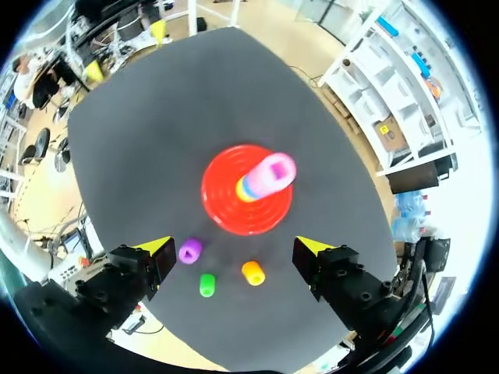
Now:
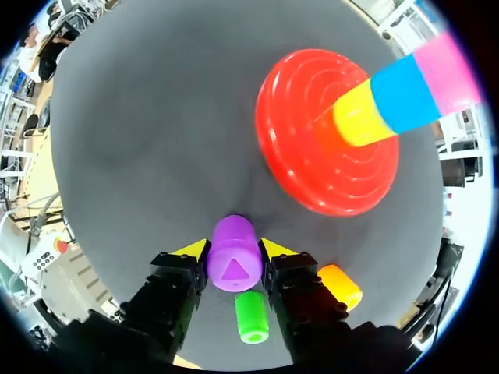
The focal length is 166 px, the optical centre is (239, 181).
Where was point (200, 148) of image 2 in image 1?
[180, 207]
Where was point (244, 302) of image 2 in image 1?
[205, 278]
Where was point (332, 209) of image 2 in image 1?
[239, 231]
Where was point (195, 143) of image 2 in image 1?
[178, 204]
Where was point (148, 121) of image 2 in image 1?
[154, 193]
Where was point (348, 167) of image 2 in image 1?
[246, 212]
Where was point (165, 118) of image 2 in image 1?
[163, 192]
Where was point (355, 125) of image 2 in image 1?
[244, 194]
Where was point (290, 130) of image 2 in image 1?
[216, 199]
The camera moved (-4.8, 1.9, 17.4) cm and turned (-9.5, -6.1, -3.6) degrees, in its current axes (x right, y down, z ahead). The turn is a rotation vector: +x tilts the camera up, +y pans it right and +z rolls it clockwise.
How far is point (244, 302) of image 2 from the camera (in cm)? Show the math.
Match in image 1: (205, 278)
Lens distortion: too large to triangulate
Estimated depth: about 12.2 cm
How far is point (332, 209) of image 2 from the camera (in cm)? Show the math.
Match in image 1: (239, 231)
Lens distortion: too large to triangulate
Estimated depth: about 11.4 cm
